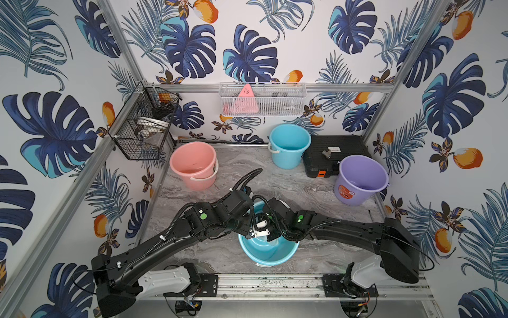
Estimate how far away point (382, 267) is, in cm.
46.1
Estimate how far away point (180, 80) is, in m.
0.937
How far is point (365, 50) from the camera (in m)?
0.834
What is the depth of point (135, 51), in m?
0.833
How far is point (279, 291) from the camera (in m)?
0.751
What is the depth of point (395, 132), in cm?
95.3
